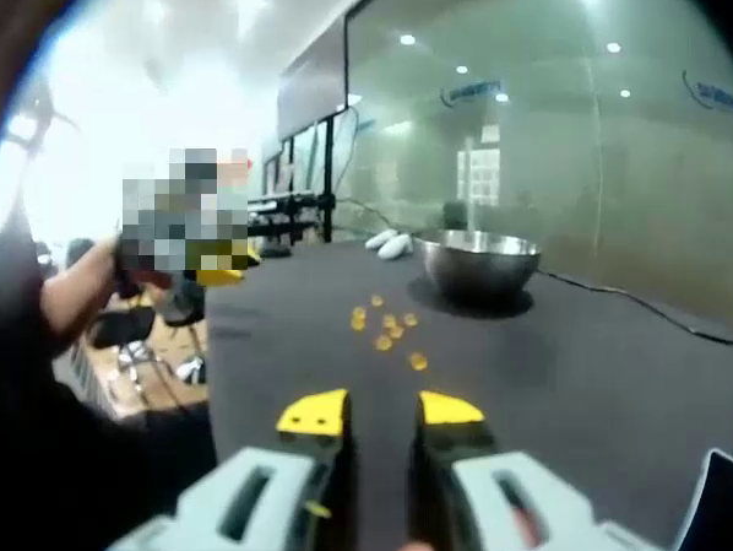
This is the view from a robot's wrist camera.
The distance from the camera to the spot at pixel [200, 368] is 128.4 centimeters.
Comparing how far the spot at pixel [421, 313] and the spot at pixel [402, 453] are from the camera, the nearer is the spot at pixel [402, 453].
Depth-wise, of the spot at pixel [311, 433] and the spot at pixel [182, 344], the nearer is the spot at pixel [311, 433].
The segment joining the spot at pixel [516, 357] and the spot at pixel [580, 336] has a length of 11.8 centimeters.
